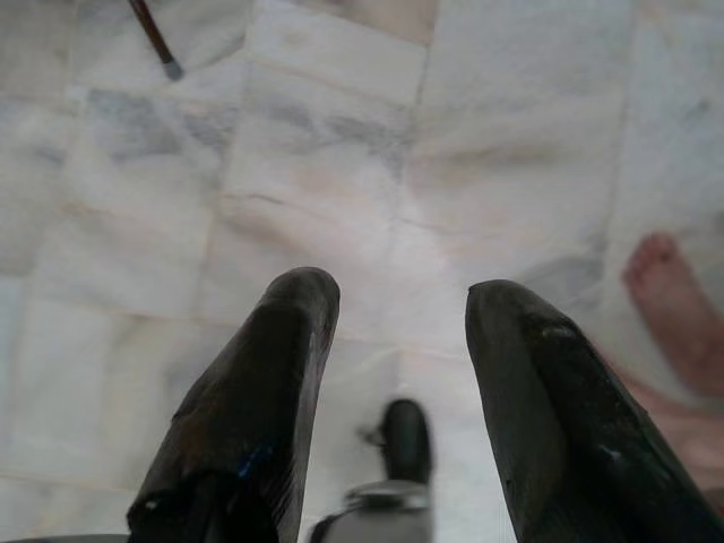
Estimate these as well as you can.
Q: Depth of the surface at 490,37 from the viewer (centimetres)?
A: Approx. 76.3 centimetres
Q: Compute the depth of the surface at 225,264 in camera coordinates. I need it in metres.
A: Approx. 0.699 metres
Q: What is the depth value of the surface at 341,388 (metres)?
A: Approx. 0.643 metres
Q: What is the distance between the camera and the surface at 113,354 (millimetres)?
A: Approx. 684 millimetres
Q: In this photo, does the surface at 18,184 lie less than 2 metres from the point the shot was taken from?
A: Yes
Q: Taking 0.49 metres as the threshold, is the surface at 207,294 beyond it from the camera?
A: Yes
